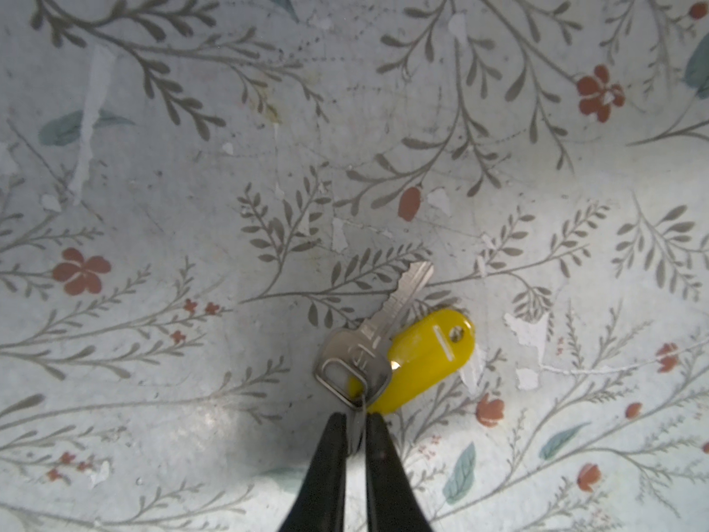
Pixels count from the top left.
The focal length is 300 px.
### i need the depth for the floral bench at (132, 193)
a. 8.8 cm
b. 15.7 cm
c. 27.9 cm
a. 8.8 cm

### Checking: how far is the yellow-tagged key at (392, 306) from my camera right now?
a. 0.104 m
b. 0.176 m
a. 0.104 m

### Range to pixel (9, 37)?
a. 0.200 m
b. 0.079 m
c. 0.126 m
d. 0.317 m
b. 0.079 m

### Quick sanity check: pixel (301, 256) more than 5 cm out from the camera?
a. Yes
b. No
a. Yes

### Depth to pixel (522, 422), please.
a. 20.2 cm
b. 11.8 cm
b. 11.8 cm

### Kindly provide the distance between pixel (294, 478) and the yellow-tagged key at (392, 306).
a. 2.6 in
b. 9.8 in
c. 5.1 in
a. 2.6 in

